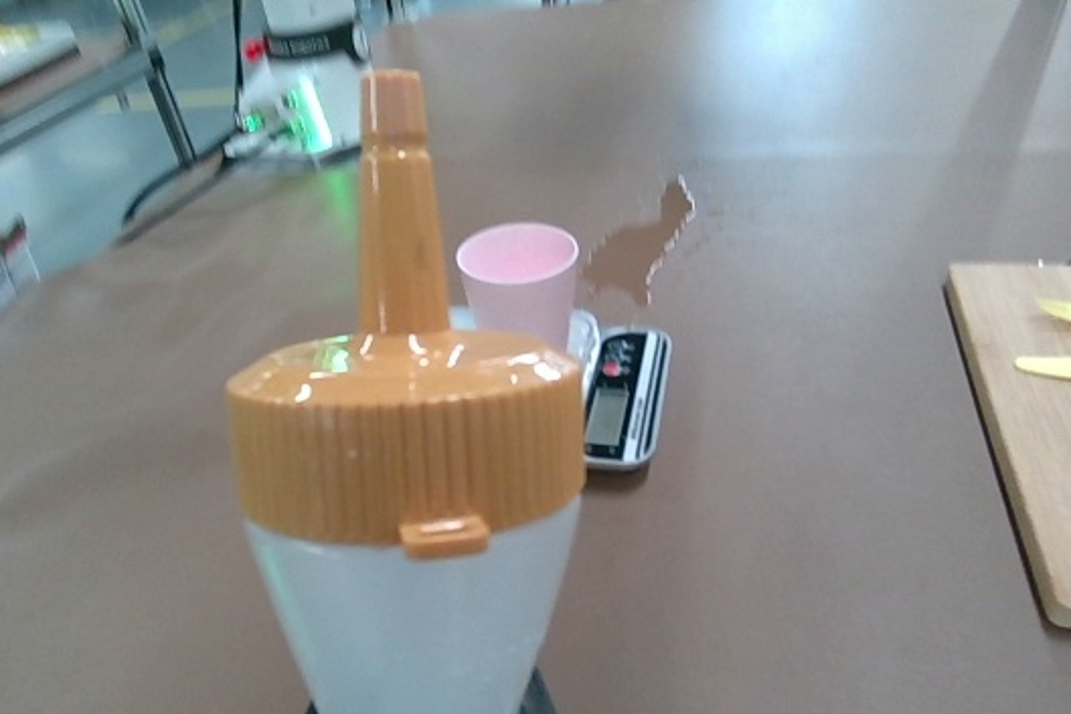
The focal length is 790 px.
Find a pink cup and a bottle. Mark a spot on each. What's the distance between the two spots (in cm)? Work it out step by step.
Pink cup: at (519, 268), depth ≈ 51.4 cm
Bottle: at (412, 450), depth ≈ 9.9 cm
Gap in the image plane ≈ 10.9 cm
Depth gap = 51.4 − 9.9 = 41.5 cm
Distance = √(gap in the image plane² + depth gap²) = √(10.9² + 41.5²) = 42.9 cm
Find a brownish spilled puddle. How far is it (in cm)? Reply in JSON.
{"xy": [632, 253], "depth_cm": 71.8}
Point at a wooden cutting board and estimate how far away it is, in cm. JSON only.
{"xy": [1063, 435], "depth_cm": 45.2}
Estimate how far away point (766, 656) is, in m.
0.39
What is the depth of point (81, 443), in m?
0.60
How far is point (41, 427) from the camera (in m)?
0.63
